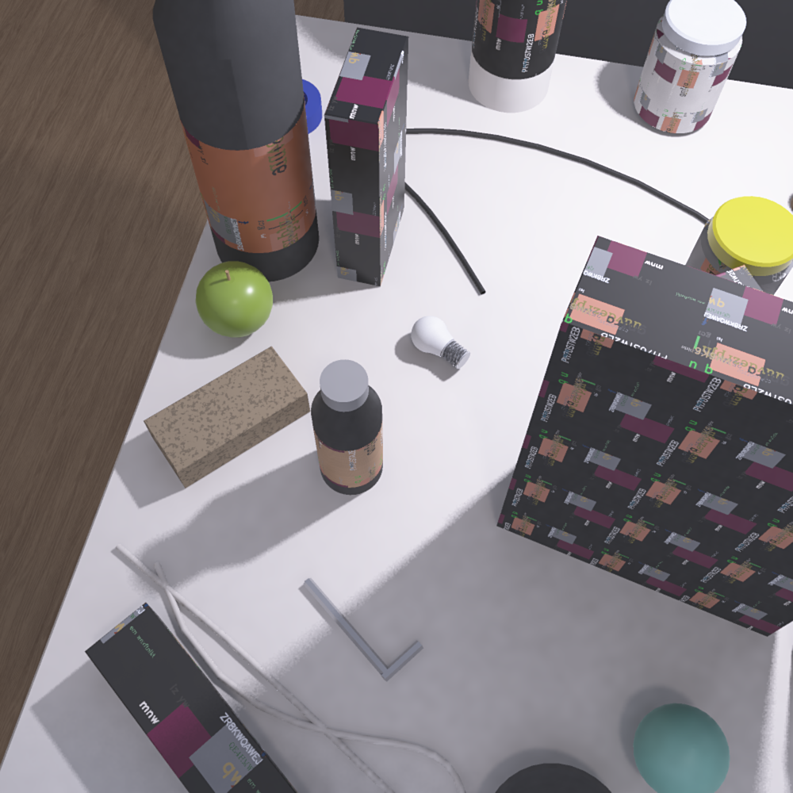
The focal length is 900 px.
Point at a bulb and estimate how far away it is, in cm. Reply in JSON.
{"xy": [438, 341], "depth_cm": 69.7}
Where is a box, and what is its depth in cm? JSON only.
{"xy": [228, 416], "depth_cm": 65.6}
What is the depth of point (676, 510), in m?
0.516
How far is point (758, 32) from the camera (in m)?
1.109
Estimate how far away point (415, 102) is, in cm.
84.4
